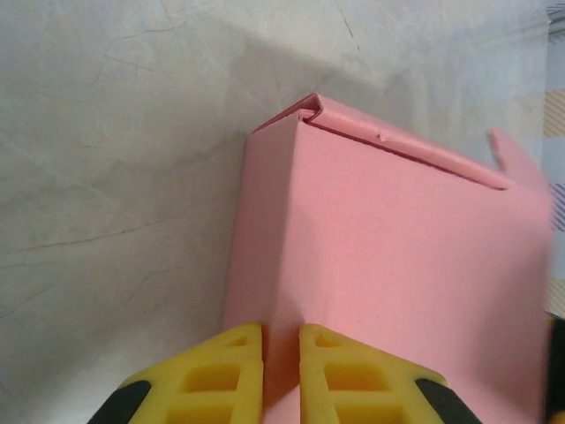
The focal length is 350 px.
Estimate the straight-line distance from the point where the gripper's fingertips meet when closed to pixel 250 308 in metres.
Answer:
0.014

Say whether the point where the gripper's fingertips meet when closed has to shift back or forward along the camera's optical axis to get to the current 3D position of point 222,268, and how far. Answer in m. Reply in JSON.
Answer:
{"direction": "forward", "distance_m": 0.027}

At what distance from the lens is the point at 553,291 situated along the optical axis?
626 mm

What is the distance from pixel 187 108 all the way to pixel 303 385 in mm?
85

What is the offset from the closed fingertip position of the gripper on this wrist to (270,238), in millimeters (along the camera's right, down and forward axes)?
(-3, -28, 5)

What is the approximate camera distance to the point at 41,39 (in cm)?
8.0

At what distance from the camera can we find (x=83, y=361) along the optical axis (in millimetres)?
89

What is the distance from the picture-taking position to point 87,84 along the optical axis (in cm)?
8.8

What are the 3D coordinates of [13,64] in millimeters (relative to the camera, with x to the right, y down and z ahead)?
(-59, -33, 77)

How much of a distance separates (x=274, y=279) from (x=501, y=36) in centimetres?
42.7

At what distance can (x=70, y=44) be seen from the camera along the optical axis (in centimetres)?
8.4

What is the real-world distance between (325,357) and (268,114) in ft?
0.303

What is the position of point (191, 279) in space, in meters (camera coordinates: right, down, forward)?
(-0.028, 0.021, 0.111)

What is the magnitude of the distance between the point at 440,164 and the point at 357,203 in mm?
44

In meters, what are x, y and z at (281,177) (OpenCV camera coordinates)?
(0.001, -0.010, 0.098)

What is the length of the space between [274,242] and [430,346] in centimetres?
7.4

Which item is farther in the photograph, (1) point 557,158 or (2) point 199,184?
(1) point 557,158

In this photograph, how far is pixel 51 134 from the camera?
8.3cm

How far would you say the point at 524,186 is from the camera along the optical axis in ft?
0.515

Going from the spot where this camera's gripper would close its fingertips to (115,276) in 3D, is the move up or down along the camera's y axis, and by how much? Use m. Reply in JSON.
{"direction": "up", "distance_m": 0.018}

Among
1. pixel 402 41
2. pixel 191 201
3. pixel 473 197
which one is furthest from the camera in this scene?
pixel 402 41

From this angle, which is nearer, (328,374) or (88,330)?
(328,374)

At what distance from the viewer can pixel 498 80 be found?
0.371 metres

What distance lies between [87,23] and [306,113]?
0.199 ft

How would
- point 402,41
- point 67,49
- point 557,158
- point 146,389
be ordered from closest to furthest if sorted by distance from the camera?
1. point 146,389
2. point 67,49
3. point 402,41
4. point 557,158

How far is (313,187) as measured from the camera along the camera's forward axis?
97mm
